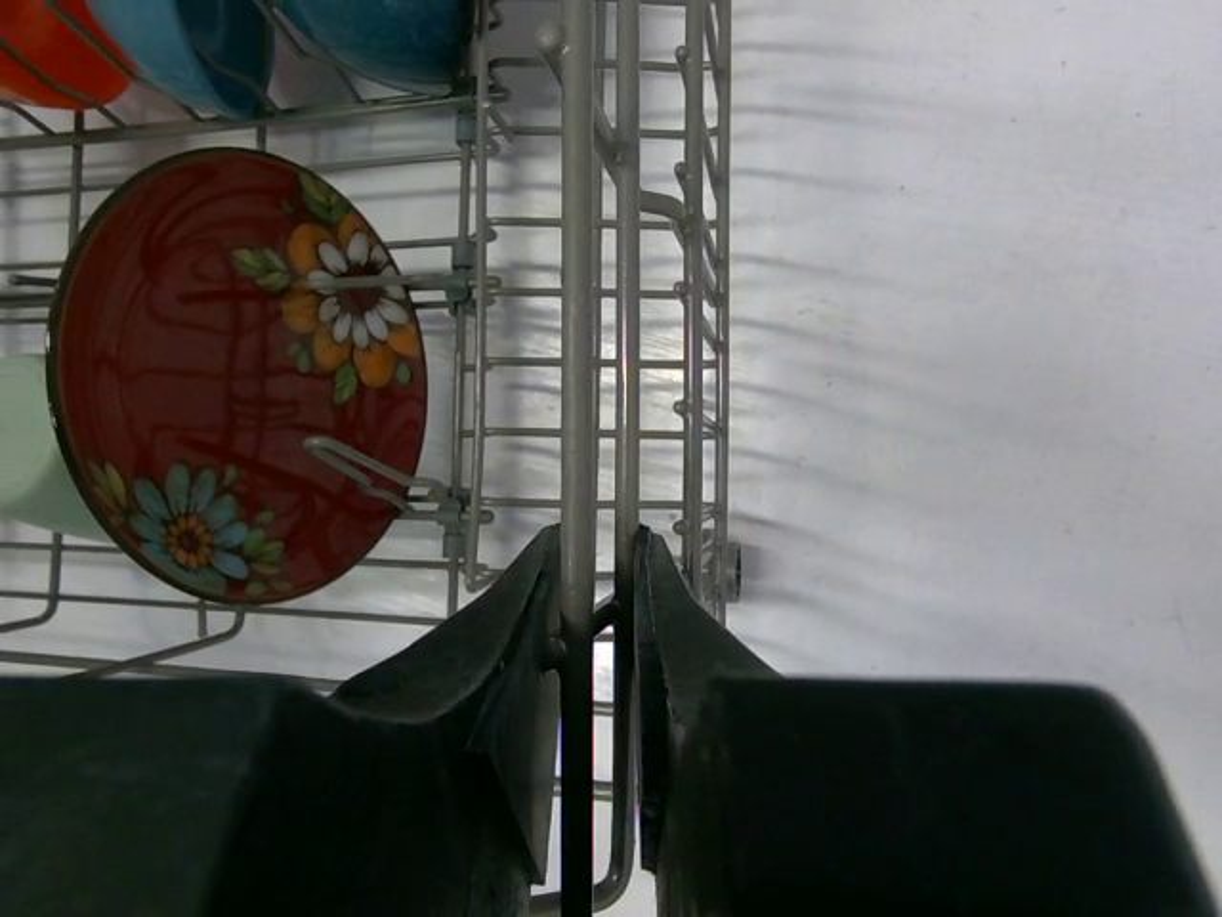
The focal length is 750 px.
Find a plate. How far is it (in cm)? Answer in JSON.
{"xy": [210, 344], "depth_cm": 23.4}
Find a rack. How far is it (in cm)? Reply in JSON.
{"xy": [493, 300], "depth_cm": 35.3}
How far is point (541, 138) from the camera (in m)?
0.348
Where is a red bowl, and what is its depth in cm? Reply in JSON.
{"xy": [83, 81], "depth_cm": 32.2}
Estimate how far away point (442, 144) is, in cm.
35.6
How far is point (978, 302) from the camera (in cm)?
32.2
